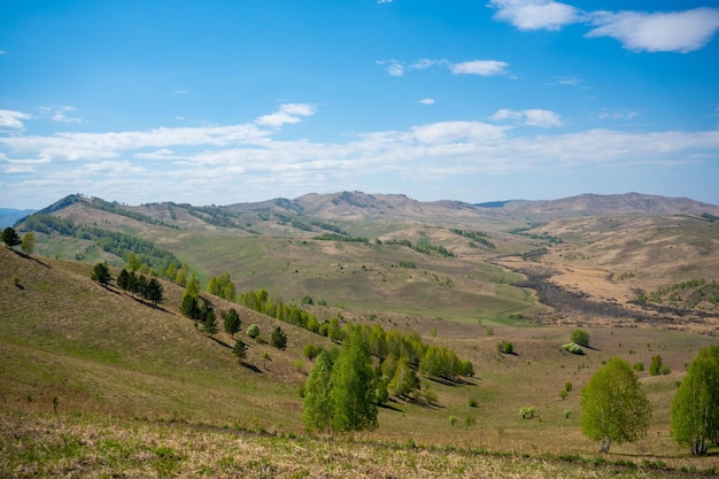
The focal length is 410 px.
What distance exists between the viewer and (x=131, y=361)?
191 feet

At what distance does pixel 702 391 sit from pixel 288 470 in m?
38.5

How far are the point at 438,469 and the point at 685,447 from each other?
30951 mm

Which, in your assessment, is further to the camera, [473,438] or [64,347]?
[64,347]

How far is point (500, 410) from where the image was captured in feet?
246

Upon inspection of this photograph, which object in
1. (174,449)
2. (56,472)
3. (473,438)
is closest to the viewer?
(56,472)

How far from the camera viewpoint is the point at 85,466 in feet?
60.1

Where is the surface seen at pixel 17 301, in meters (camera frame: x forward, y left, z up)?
(63.91, 53.73, -9.75)

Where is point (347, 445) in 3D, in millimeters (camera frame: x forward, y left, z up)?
(27562, 818, -13942)

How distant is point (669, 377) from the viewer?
7038 cm

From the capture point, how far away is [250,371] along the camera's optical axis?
220 feet

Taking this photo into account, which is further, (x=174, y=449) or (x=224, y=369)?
(x=224, y=369)

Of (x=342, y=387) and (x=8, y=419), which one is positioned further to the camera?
(x=342, y=387)

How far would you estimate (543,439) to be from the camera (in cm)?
4972

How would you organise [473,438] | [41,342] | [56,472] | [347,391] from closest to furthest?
[56,472]
[347,391]
[473,438]
[41,342]

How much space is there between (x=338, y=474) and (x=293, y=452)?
4271 millimetres

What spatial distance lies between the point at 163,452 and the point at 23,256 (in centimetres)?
7999

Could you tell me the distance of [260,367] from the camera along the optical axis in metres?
70.2

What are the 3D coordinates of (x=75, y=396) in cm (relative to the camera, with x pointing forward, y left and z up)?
(3641, 2546, -1409)

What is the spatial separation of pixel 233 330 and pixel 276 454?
60.2 meters

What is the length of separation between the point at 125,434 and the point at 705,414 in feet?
152

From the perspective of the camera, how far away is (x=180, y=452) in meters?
21.3

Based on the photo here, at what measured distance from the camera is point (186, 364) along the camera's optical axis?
204 feet
